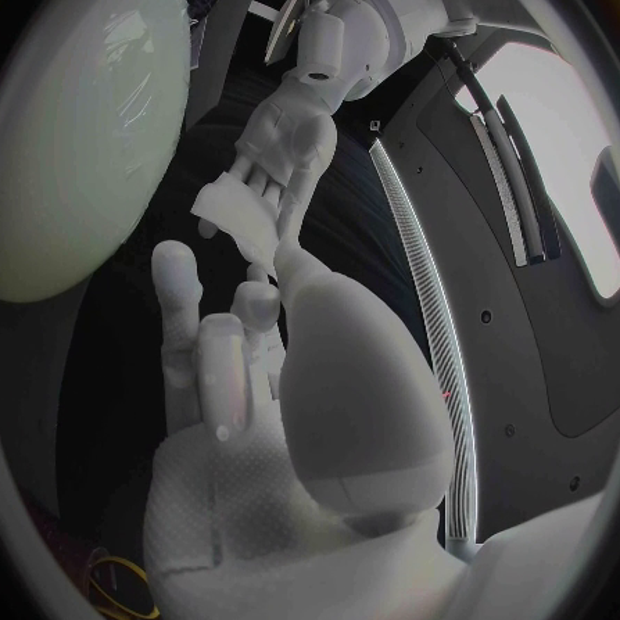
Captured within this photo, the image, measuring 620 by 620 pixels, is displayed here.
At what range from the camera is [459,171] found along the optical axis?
1139mm

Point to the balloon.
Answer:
(76, 146)

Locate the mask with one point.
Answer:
[232, 212]

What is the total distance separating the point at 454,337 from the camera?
104.4cm

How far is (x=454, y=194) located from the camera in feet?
3.92

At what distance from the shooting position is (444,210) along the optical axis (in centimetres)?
128.1

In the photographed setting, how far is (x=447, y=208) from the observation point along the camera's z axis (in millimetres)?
1255
